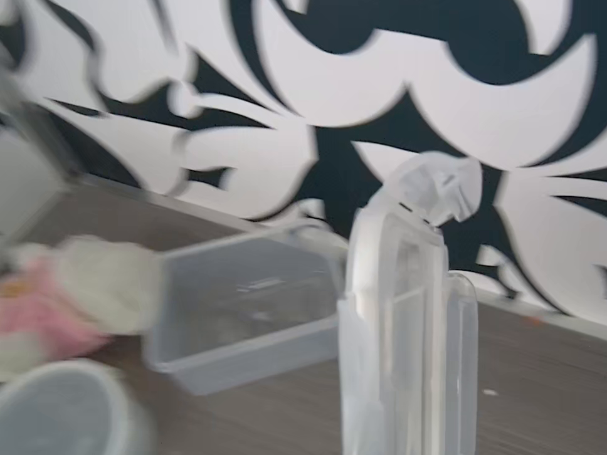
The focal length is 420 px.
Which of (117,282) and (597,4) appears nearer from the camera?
(597,4)

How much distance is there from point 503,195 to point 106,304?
1.512 ft

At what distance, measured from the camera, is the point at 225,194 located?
687mm

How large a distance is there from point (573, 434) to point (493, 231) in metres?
0.236

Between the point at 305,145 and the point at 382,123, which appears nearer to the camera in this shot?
the point at 382,123

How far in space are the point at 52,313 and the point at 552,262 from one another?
576 mm

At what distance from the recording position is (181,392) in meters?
0.529

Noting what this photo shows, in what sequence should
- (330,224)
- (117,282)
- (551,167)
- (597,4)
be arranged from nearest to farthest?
(597,4) → (551,167) → (117,282) → (330,224)

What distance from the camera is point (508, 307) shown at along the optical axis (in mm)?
518

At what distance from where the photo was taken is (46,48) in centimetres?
63.3

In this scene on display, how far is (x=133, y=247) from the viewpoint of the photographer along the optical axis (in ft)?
1.839

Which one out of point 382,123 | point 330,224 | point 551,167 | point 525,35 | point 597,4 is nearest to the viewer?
point 597,4

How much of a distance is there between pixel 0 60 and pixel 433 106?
605mm

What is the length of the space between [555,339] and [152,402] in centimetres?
50.5

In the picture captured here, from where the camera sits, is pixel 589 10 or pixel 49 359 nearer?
pixel 589 10

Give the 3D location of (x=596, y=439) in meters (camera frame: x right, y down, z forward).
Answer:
(0.324, 0.219, 0.394)

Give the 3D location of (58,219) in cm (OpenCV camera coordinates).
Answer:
(-38.0, -0.4, 76.8)

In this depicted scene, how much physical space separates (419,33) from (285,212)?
325 mm

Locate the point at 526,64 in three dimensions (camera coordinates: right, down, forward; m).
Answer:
(0.192, -0.129, 0.353)

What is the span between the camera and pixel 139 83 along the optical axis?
1.978 ft

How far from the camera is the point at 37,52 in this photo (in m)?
0.647

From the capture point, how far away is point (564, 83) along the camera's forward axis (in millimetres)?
346

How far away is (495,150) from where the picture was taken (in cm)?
41.6
